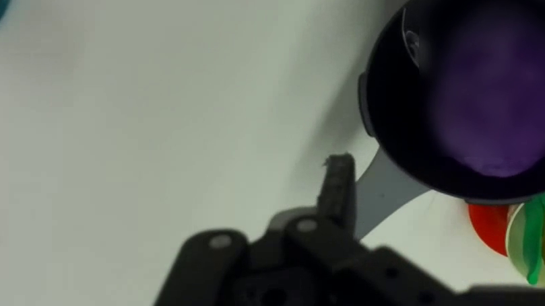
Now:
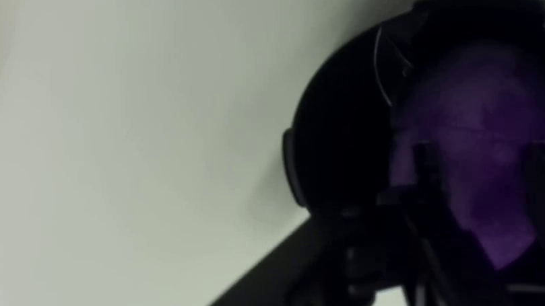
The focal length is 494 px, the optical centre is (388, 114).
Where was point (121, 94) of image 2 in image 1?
[184, 77]
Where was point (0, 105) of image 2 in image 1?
[75, 99]
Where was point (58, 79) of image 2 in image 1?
[127, 70]
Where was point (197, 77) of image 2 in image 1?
[250, 56]
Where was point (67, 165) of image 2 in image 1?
[136, 145]
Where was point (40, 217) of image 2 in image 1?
[112, 196]
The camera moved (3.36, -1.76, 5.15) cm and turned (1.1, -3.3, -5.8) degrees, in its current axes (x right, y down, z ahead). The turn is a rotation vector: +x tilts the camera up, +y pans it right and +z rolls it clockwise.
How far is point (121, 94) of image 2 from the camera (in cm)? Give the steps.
Match in image 1: (184, 77)
Lens distortion: small
Corrected for the turn = (184, 77) rotated by (-1.1, 3.3, 5.8) degrees = (221, 69)
Parallax in x = 221 − 121 = 100 px
Pixels from centre = 221 − 388 = -167 px
Depth = (focal length × move right − pixels from centre × move ahead) / parallax = (494 × 3.36 − (-167) × 5.15) / 100 = (1659.84 − (-860.05)) / 100 = 2519.89 / 100 = 25.2 cm
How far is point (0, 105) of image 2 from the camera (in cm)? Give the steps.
Match in image 1: (75, 99)
Lens distortion: small
Corrected for the turn = (75, 99) rotated by (-1.1, 3.3, 5.8) degrees = (116, 80)
Parallax in x = 116 − 0 = 116 px
Pixels from centre = 116 − 388 = -272 px
Depth = (focal length × move right − pixels from centre × move ahead) / parallax = (494 × 3.36 − (-272) × 5.15) / 116 = (1659.84 − (-1400.8)) / 116 = 3060.64 / 116 = 26.4 cm
